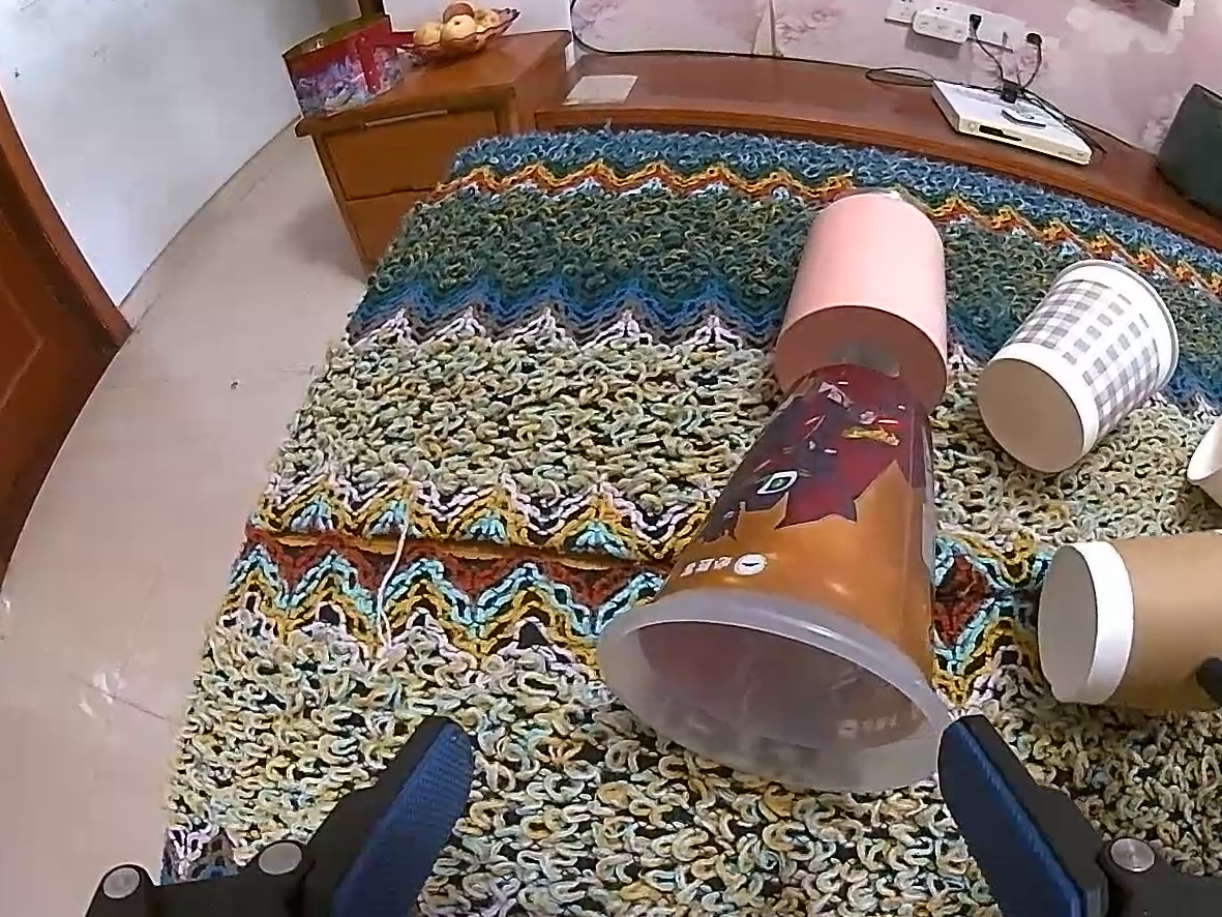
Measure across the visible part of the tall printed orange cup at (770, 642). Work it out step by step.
Real size ≈ 10.3 cm
Edge pixels: (757, 441), (780, 780)
Size in pixels = sqrt((780 - 757)^2 + (780 - 441)^2) = 340 px
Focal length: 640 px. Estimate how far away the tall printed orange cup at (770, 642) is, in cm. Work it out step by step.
Depth = focal length * real size / size in pixels = 640 * 10.3 / 340 = 19.4 cm
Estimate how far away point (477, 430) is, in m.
0.249
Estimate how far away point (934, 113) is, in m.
1.058
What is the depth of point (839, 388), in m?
0.189
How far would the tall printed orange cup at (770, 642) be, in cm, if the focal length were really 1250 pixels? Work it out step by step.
Depth = focal length * real size / size in pixels = 1250 * 10.3 / 340 = 37.9 cm
